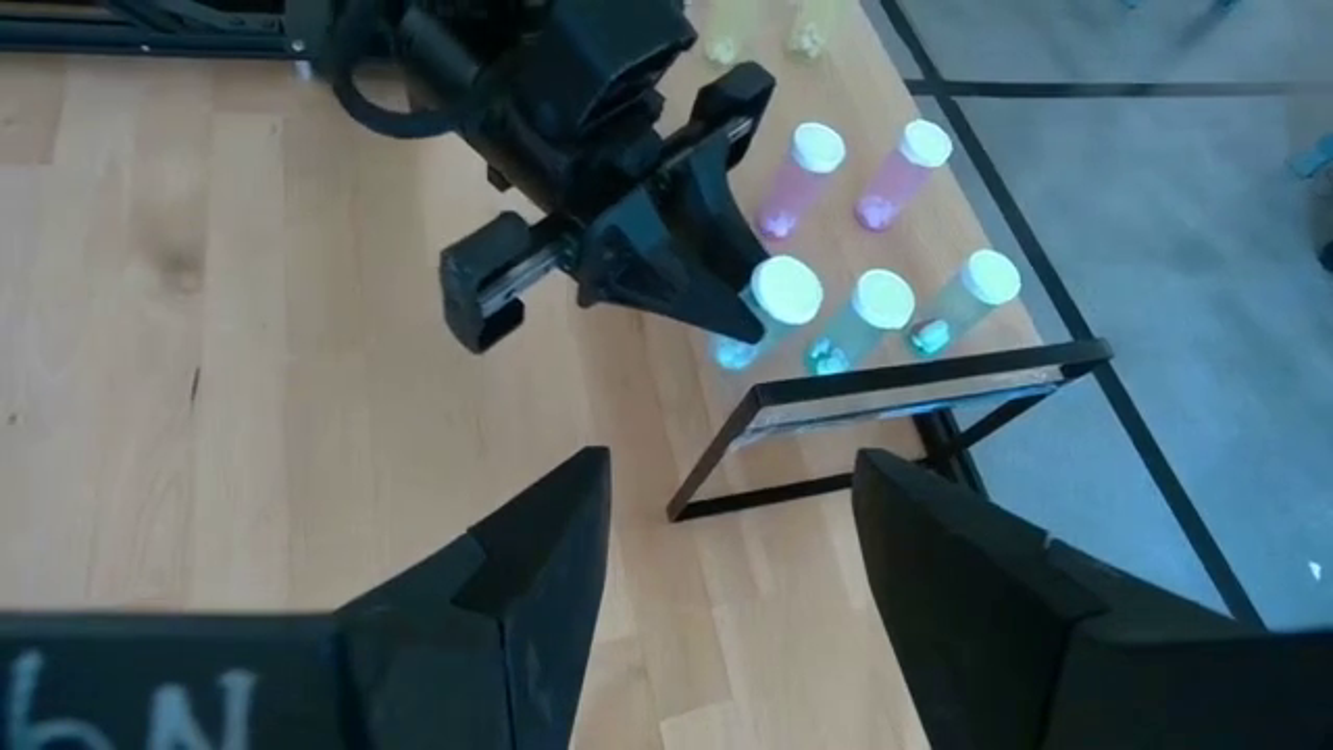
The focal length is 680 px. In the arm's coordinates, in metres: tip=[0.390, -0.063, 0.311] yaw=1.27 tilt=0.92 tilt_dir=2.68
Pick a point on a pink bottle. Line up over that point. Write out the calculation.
Pink bottle: at (923, 153)
Spot straight below the gripper: (569, 692)
Gap right in the image ~ 0.148 m
Gap up in the image ~ 0.233 m
Image right, in the arm's axes = (cos(yaw), sin(yaw)) = (cos(1.27), sin(1.27)) = (0.296, 0.955)
Image up, in the arm's axes = (-sin(yaw), cos(yaw)) = (-0.955, 0.296)
Move = gap right * image right + gap up * image up = 0.148 * (0.296, 0.955) + 0.233 * (-0.955, 0.296) = (-0.179, 0.210) m
Target = tip + move = (0.390, -0.063) + (-0.179, 0.210) = (0.211, 0.147) m
Distance to move = sqrt((-0.179)**2 + 0.210**2) = 0.276 m
Lined up already (within 0.02 m)? 0.276 >= 0.02, so no
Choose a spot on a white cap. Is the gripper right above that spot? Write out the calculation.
White cap: at (784, 282)
Spot straight below the gripper: (569, 692)
Gap right in the image ~ 0.056 m
Gap up in the image ~ 0.124 m
Image right, in the arm's axes = (cos(yaw), sin(yaw)) = (cos(1.27), sin(1.27)) = (0.296, 0.955)
Image up, in the arm's axes = (-sin(yaw), cos(yaw)) = (-0.955, 0.296)
Move = gap right * image right + gap up * image up = 0.056 * (0.296, 0.955) + 0.124 * (-0.955, 0.296) = (-0.102, 0.090) m
Target = tip + move = (0.390, -0.063) + (-0.102, 0.090) = (0.288, 0.027) m
Distance to move = sqrt((-0.102)**2 + 0.090**2) = 0.136 m
Lined up (within 0.02 m)? 0.136 >= 0.02, so no
